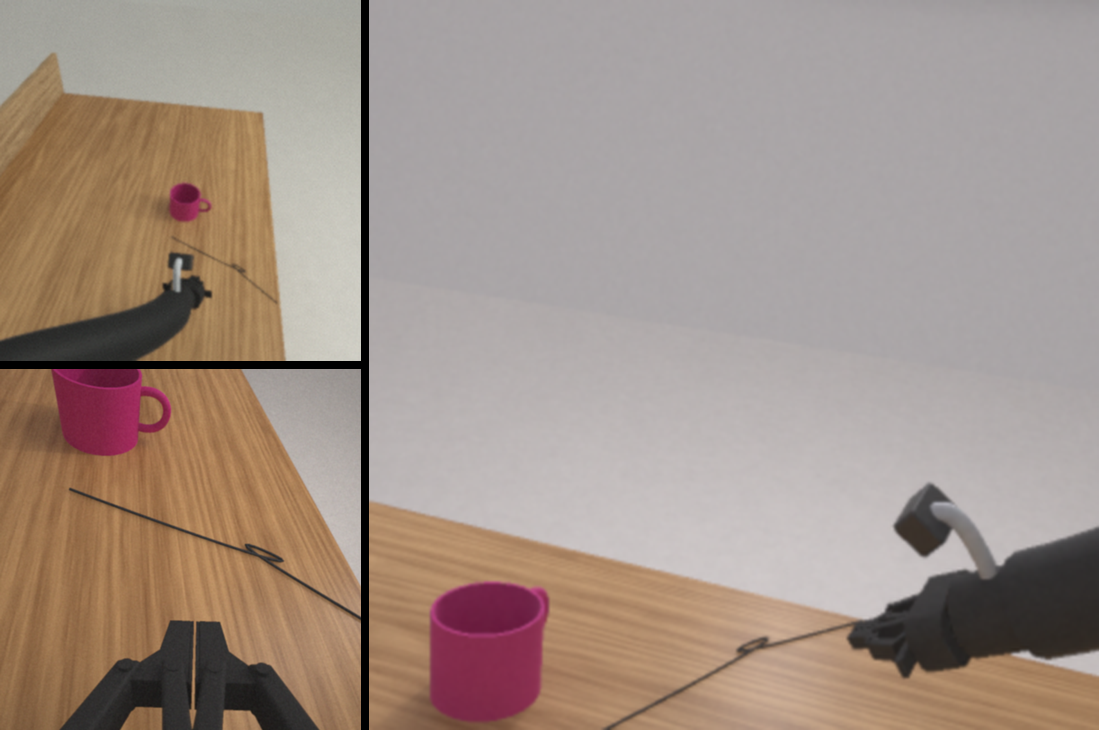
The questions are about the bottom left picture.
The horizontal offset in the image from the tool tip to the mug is 9.8 centimeters to the left.
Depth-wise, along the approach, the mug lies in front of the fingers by 21.2 centimeters.
